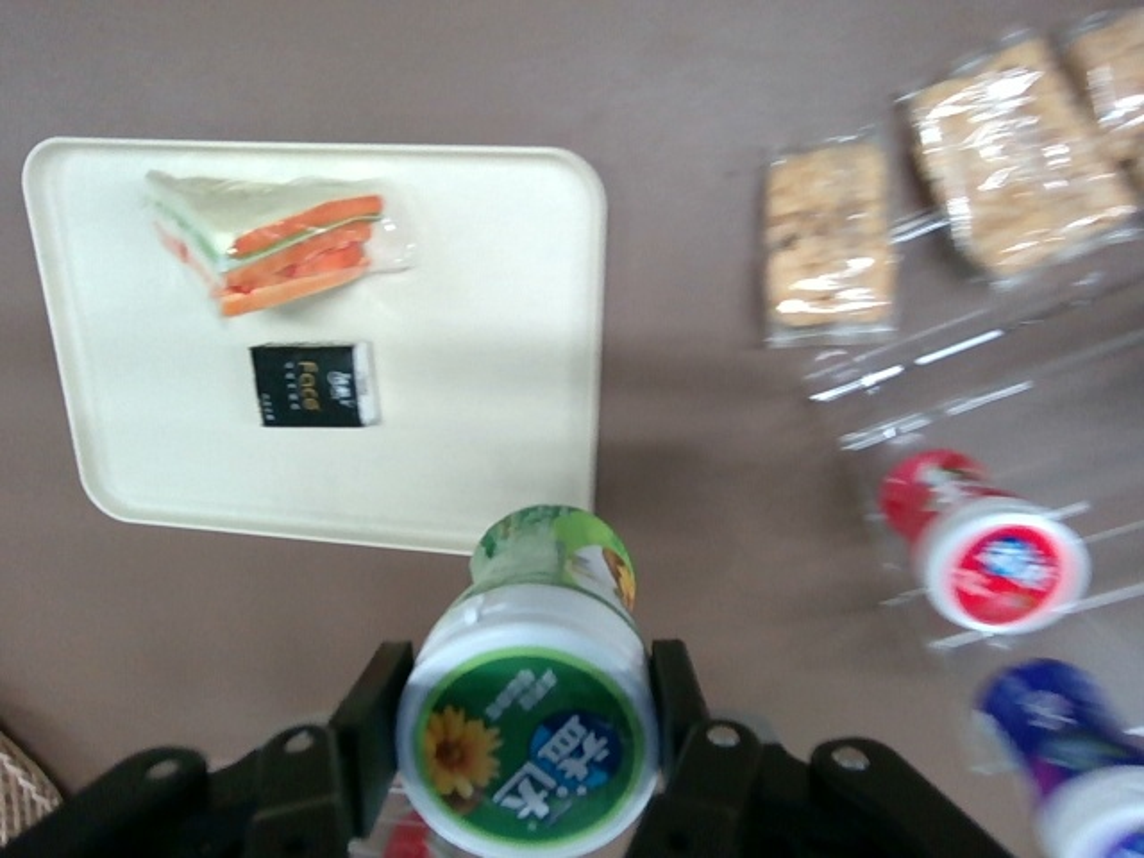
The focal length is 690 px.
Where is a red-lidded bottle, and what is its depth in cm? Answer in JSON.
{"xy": [982, 549], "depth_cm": 26.7}
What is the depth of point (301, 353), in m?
0.432
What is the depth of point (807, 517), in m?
0.453
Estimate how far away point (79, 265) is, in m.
0.469
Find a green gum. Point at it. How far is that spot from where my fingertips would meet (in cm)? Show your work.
Where the fingertips would meet: at (536, 666), depth ≈ 15.5 cm
Green gum: at (531, 705), depth ≈ 13.2 cm
Ahead = object depth - fingertip depth = 13.2 - 15.5 = -2.3 cm
Right of the fingertips ≈ 0.0 cm
Down from the fingertips ≈ -0.1 cm
Straight-line distance = sqrt(ahead^2 + right^2 + down^2) = sqrt((-2.3)^2 + 0.0^2 + (-0.1)^2) = 2.3 cm
